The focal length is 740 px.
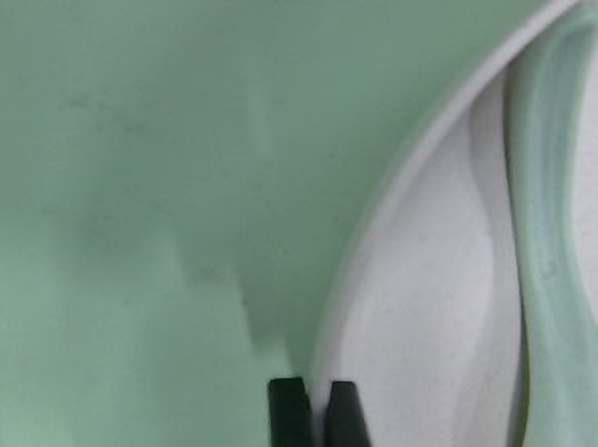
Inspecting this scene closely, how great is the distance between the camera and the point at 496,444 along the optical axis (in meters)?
0.195

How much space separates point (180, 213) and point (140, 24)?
40 mm

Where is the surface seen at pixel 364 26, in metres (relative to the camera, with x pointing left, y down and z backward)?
(-0.014, -0.043, -0.161)

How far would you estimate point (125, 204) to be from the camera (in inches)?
5.94

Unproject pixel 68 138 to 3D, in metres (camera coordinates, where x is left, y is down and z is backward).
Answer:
(0.045, -0.017, -0.142)

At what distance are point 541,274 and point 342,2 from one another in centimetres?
7.7

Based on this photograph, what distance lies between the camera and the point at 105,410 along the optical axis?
0.534 feet

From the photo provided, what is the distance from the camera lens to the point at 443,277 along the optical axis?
0.171 m

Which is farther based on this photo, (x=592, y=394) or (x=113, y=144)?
(x=592, y=394)

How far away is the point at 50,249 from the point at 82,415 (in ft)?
0.129

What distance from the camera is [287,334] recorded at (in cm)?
17.7

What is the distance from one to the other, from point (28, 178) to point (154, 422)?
6.4 cm

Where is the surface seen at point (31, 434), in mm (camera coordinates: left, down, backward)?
(57, 45, -157)

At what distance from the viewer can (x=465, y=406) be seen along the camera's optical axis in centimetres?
18.6

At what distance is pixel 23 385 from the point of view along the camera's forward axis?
153 mm

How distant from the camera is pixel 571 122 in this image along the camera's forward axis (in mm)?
165

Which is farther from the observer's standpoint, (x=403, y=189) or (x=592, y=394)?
(x=592, y=394)

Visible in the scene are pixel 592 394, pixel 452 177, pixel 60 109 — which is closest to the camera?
pixel 60 109

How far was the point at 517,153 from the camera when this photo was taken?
16.3 cm

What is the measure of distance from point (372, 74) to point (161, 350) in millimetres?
77

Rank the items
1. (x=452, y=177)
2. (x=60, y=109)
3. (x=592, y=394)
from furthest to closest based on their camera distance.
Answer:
(x=592, y=394)
(x=452, y=177)
(x=60, y=109)
